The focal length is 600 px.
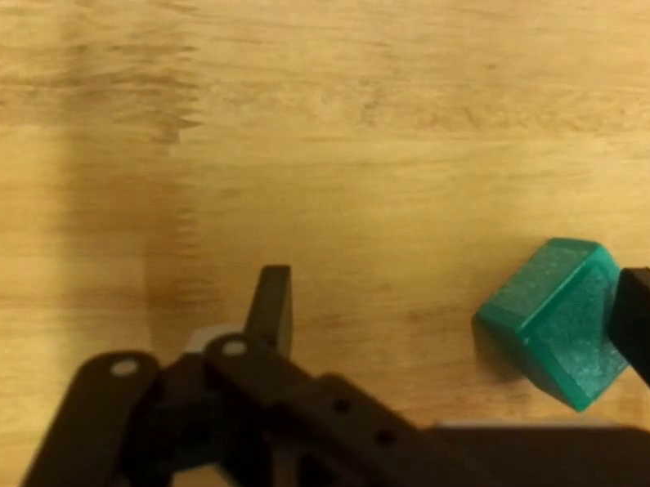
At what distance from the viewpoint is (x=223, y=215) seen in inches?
6.51

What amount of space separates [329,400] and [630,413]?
14.7cm

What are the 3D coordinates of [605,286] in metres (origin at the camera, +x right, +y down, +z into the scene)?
(0.077, 0.012, 0.162)

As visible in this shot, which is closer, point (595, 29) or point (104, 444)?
point (104, 444)

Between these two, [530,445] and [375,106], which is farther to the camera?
[375,106]

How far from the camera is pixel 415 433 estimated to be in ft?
0.276

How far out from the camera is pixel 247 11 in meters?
0.157

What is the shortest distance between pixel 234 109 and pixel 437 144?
0.189 feet

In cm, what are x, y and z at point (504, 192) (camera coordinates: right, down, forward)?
(5.3, -1.5, 17.6)

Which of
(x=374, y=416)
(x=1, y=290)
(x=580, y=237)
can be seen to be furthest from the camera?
(x=580, y=237)

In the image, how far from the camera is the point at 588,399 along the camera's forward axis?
0.163 m

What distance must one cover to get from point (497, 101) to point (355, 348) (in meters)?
0.083

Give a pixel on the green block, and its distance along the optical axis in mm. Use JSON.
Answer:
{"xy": [558, 324], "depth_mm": 159}

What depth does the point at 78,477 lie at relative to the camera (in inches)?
3.25

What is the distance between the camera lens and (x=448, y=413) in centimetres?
18.4

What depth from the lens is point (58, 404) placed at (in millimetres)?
167

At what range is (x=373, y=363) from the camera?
17.8 centimetres

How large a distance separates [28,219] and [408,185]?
102 millimetres
